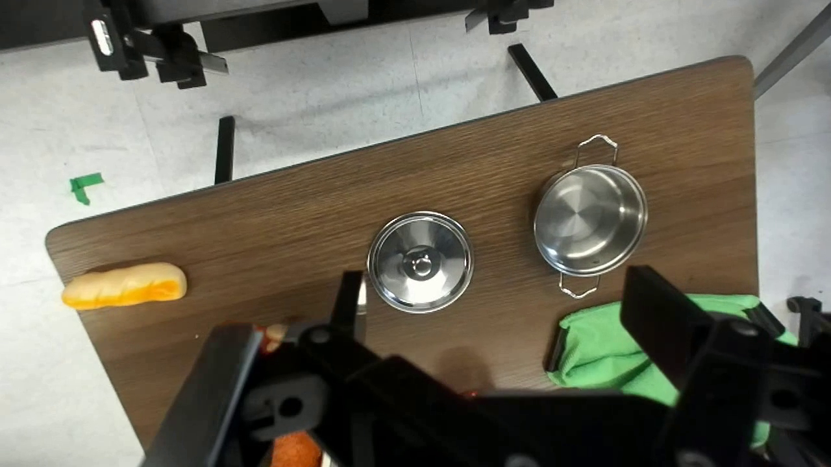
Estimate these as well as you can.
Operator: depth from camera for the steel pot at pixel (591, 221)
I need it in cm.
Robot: Roughly 44.6 centimeters
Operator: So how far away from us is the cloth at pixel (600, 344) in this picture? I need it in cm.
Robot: Roughly 47.9 centimeters
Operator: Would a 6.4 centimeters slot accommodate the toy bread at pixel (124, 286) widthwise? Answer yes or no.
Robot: Yes
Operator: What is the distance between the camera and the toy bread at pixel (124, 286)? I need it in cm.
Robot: Roughly 41.4 centimeters
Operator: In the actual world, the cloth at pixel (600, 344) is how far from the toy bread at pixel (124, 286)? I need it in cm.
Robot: Roughly 44.8 centimeters
